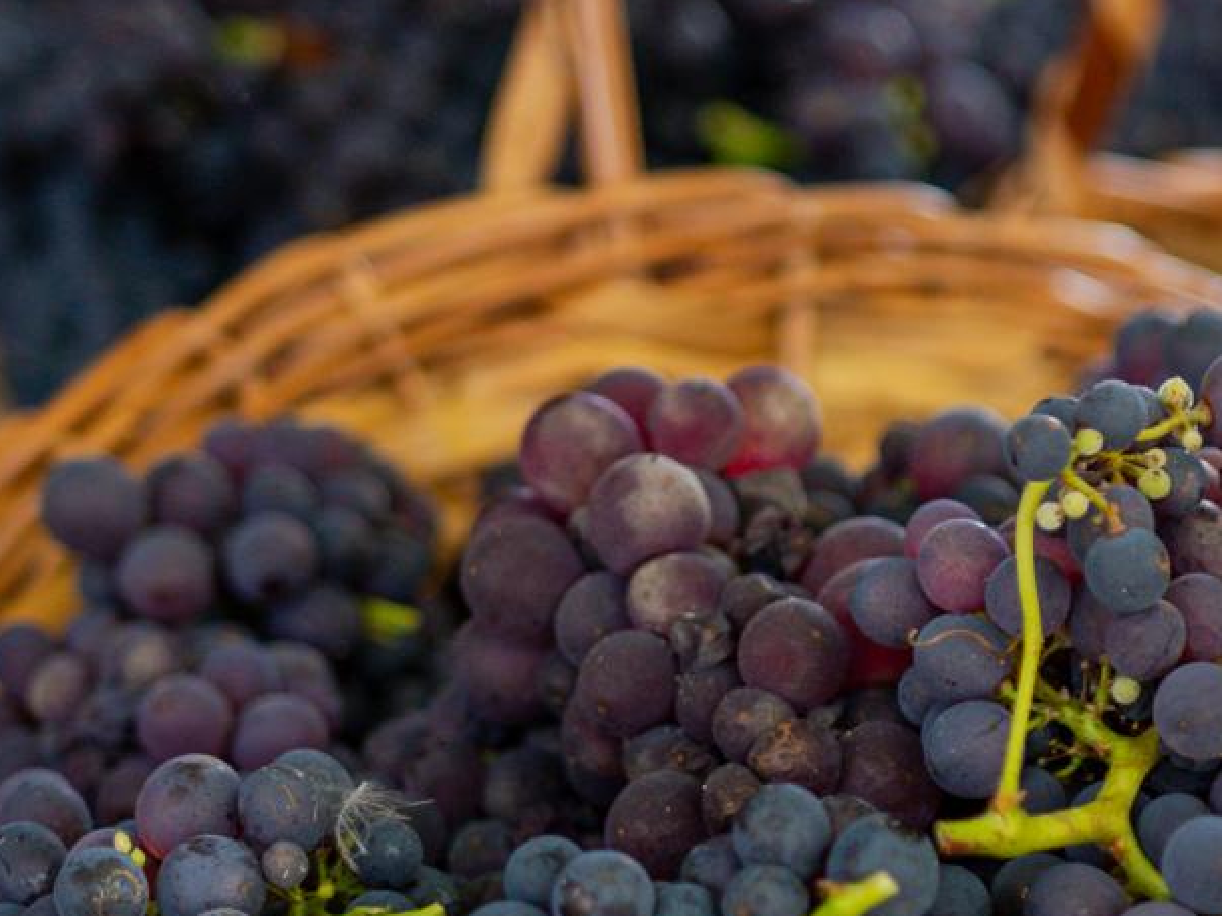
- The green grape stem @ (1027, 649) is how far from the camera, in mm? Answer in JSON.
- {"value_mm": 413}
